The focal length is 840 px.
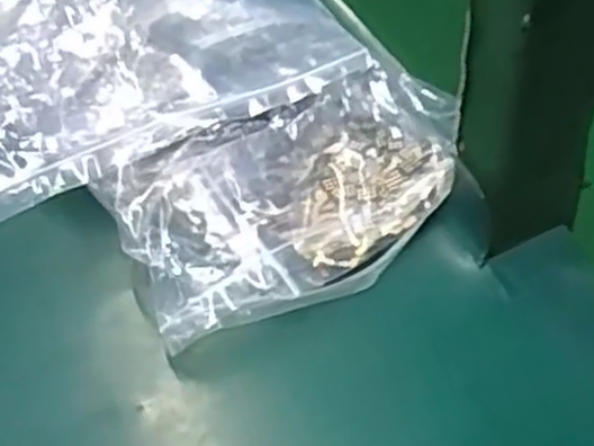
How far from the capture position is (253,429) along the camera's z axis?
1.161 ft

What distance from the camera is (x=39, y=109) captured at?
1.456 ft

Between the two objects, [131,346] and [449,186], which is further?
[449,186]

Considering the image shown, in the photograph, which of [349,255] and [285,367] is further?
[349,255]

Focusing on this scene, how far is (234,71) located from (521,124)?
0.163 metres

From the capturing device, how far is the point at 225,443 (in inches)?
13.84

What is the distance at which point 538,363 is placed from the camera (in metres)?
0.377

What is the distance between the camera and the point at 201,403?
1.204ft

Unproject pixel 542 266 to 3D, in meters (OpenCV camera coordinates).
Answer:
(0.119, 0.021, 0.413)

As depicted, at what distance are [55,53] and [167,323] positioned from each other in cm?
17.3

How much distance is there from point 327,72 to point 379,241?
9.8 cm

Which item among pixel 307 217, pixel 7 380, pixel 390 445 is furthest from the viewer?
pixel 307 217

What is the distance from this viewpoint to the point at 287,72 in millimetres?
449

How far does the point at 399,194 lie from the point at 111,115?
0.154m

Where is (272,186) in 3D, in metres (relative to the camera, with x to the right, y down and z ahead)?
(-0.013, -0.019, 0.438)

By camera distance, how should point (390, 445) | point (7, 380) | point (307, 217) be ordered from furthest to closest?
point (307, 217) → point (7, 380) → point (390, 445)

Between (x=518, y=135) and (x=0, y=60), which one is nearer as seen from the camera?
(x=518, y=135)

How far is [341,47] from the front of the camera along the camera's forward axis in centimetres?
47.1

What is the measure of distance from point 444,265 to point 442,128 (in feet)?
0.313

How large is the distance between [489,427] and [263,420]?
0.309 feet

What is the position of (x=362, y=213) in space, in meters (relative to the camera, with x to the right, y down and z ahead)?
(0.033, -0.005, 0.432)

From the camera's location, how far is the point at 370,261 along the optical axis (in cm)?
41.8

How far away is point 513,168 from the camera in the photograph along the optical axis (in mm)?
380
